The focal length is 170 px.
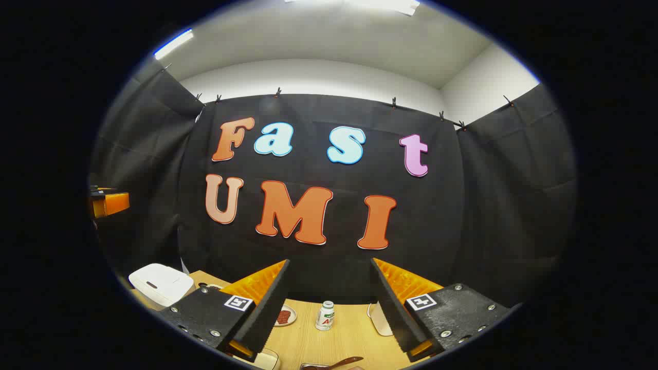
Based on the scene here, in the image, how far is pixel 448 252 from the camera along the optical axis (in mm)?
728

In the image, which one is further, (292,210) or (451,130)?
(451,130)

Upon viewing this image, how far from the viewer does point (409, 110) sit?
90.2 cm

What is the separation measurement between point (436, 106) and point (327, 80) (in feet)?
4.863

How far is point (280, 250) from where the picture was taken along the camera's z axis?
0.749 m

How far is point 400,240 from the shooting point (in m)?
0.748

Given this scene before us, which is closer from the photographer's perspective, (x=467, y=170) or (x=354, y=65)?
(x=467, y=170)

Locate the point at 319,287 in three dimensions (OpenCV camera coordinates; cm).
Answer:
(-5.7, 57.9, 71.3)

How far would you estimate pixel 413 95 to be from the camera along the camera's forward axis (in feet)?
5.282

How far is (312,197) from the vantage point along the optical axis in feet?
2.565

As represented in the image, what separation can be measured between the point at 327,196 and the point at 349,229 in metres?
0.208

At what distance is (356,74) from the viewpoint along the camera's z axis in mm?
1515

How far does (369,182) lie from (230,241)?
2.711ft

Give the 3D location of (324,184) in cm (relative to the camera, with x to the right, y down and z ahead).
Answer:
(-2.8, -2.1, 79.4)

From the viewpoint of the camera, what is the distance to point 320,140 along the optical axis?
2.729ft

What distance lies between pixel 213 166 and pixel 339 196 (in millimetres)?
764
